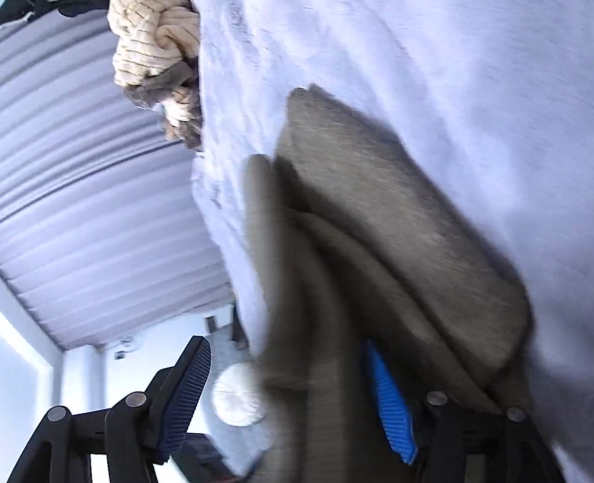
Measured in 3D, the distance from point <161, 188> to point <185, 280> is 0.77 m.
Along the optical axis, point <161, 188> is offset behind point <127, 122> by 0.32 m.
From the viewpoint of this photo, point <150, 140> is 1.38 m away.
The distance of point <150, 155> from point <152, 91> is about 1.16 m.
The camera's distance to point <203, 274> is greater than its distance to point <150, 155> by 0.68 m.
